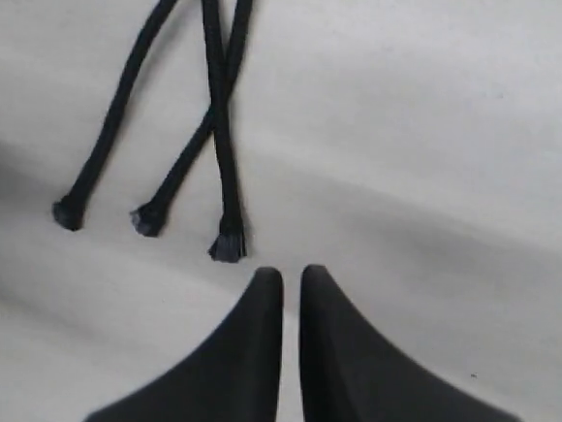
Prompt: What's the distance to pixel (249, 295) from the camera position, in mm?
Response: Its depth is about 100mm.

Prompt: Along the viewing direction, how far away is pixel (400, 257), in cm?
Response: Pixel (400, 257) sits about 21.6cm away.

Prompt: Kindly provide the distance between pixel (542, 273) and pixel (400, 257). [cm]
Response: Roughly 5.8cm.

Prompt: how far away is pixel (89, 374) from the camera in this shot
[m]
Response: Looks like 0.273m.

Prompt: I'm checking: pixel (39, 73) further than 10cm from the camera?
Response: Yes.

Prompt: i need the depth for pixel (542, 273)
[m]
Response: Pixel (542, 273) sits about 0.206m away.

